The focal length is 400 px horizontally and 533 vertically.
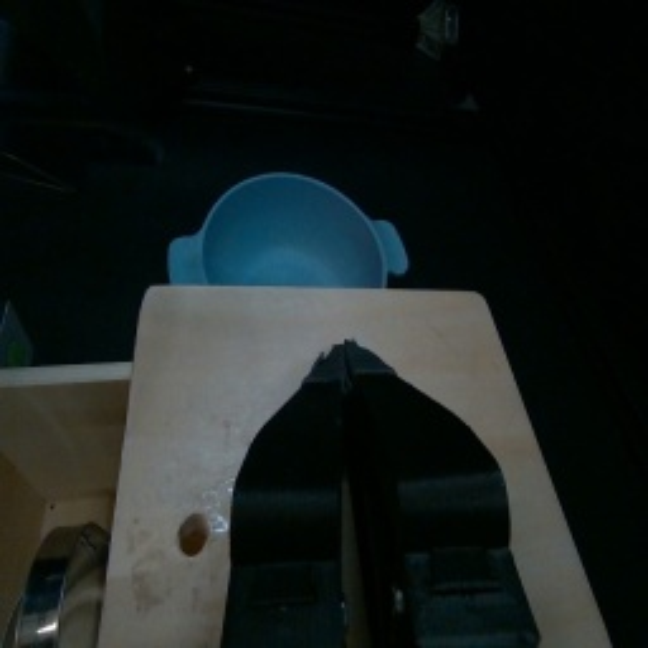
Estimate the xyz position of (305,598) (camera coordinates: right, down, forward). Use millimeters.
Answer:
(-3, 35, 67)

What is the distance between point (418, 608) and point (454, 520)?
0.01 meters

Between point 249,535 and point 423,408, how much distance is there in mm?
47

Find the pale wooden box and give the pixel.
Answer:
(256, 383)

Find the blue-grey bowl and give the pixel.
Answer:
(287, 241)

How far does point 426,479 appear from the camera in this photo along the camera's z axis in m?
0.07

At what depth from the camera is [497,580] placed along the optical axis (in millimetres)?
68

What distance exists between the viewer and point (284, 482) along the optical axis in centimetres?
7.4

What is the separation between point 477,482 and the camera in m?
0.07

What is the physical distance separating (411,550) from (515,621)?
0.02 m

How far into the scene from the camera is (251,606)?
6.6 cm

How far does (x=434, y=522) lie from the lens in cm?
7.0

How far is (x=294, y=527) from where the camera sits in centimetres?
7.0

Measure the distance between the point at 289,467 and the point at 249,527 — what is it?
0.01 m

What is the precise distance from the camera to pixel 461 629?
63 mm

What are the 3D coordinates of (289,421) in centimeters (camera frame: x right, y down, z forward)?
(-0.8, 1.7, 9.3)
